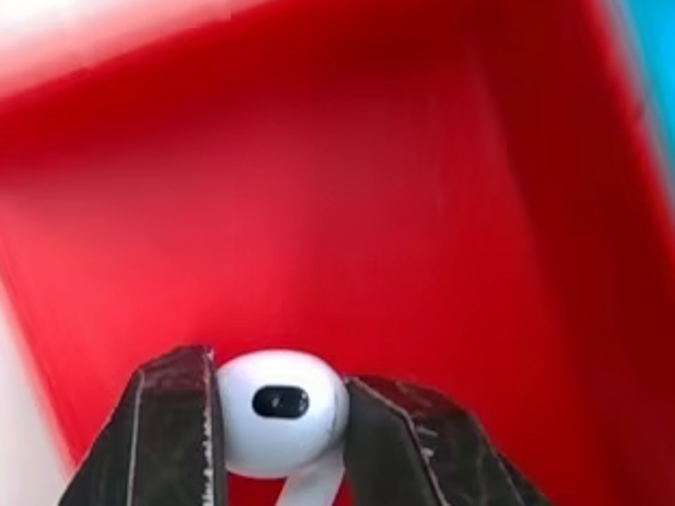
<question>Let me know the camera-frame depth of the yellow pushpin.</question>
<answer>no yellow pushpin visible</answer>
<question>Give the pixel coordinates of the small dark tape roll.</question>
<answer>no small dark tape roll in view</answer>
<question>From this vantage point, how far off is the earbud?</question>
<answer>9 cm</answer>
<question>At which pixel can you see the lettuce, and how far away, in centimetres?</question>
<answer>not in the image</answer>
